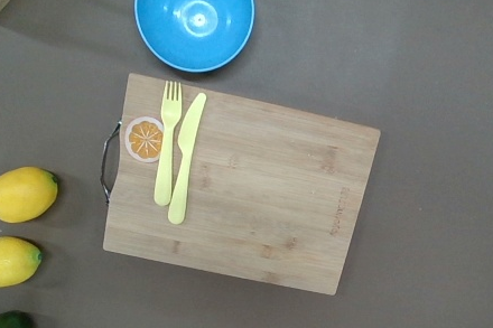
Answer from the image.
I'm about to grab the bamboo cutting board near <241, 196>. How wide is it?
Best guess: 23.6 cm.
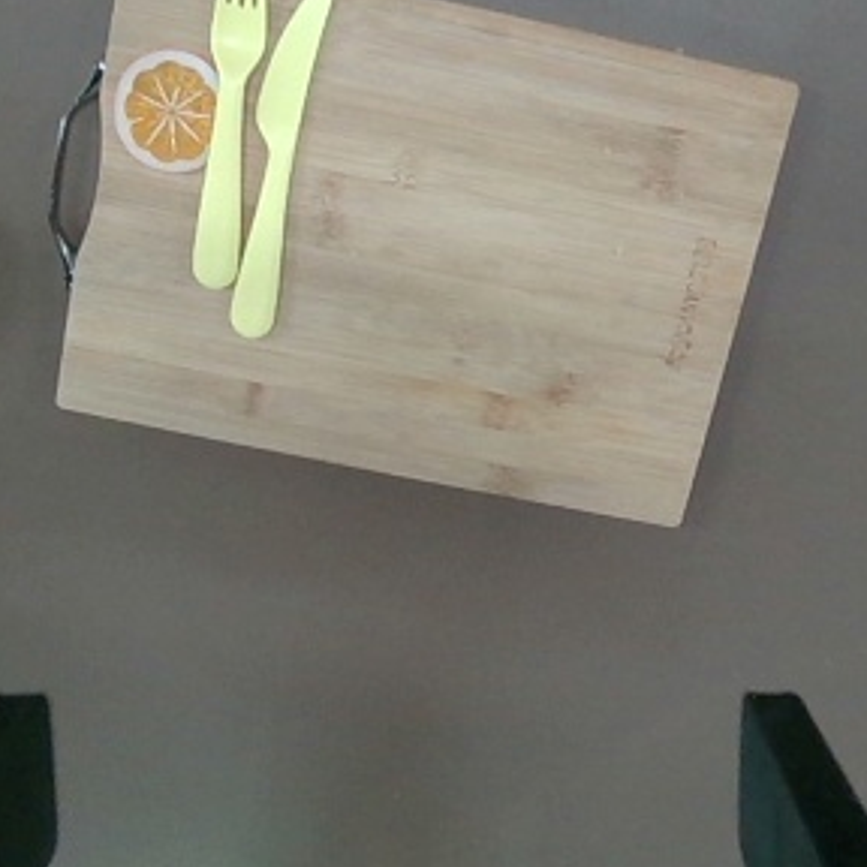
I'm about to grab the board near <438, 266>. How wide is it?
Best guess: 32.5 cm.
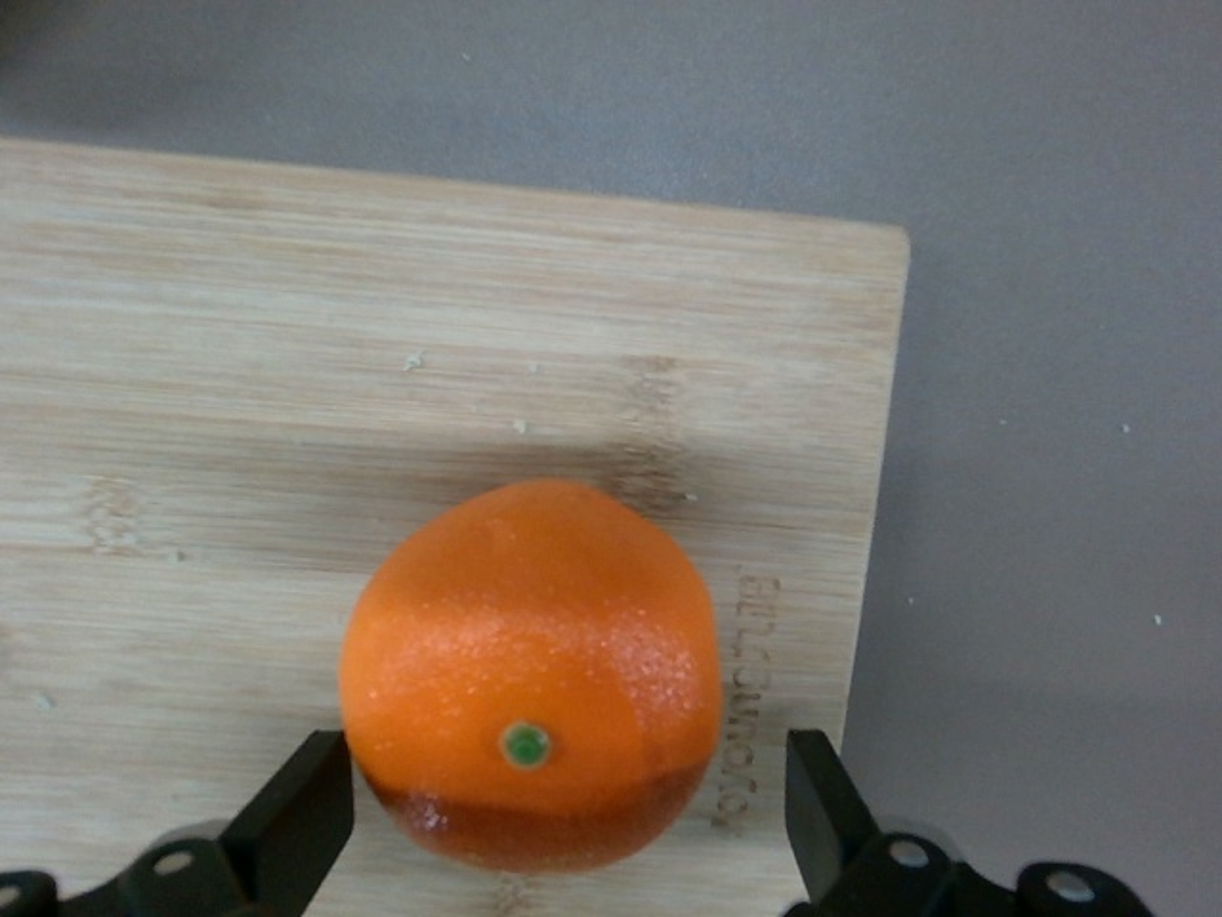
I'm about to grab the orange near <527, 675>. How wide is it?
Best guess: 6.9 cm.
